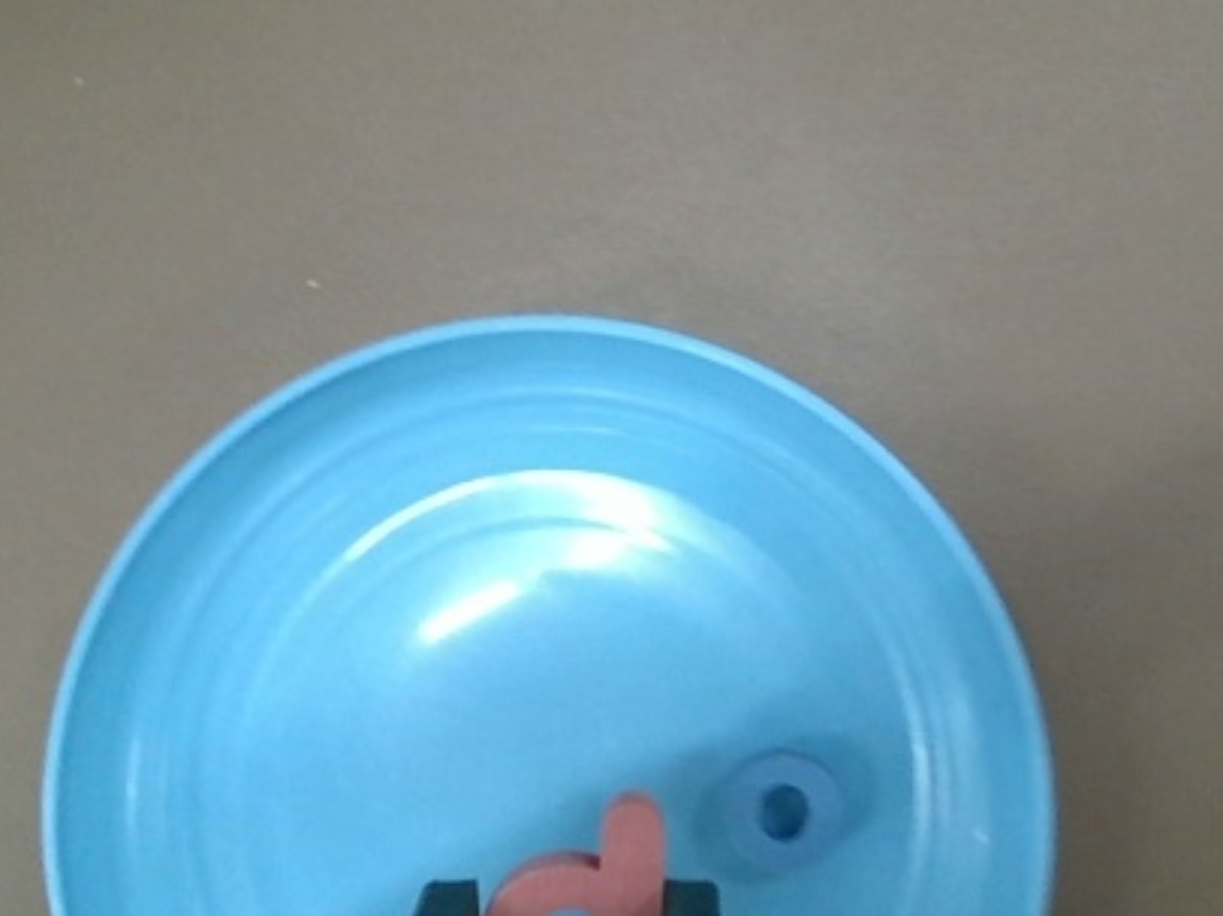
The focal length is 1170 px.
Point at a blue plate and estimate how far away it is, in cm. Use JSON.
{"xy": [513, 570], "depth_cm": 24.7}
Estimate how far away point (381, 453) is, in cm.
24.1
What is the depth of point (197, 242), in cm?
25.5
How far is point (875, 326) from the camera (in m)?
0.25
